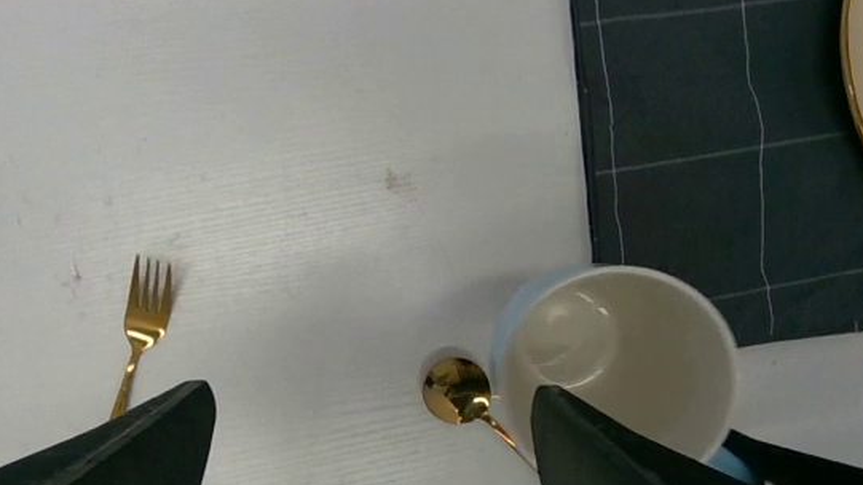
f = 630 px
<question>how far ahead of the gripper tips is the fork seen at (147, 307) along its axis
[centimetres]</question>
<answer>15.1cm</answer>
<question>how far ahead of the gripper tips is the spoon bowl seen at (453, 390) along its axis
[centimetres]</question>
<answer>12.2cm</answer>
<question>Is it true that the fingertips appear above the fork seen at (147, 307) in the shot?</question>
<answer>no</answer>
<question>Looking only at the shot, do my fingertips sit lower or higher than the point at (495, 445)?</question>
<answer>higher</answer>
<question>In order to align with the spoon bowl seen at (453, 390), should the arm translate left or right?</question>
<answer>right</answer>
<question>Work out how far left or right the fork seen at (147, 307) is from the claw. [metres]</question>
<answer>left 0.137m</answer>
